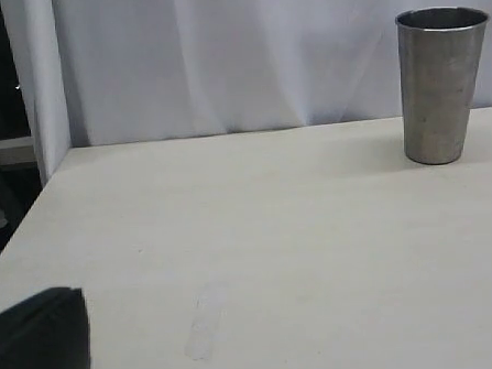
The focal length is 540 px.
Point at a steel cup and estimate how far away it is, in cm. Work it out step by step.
Position in the image: (440, 83)
Edges: (441, 8), (441, 164)
Size in pixels = 164 - 8 = 156 px
Physical size ≈ 15.9 cm
Distance = focal length × physical size / size in pixels = 540 × 15.9 / 156 = 55.0 cm
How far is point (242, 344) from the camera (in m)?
0.363
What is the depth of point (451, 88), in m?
0.516
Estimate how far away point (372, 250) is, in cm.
44.4
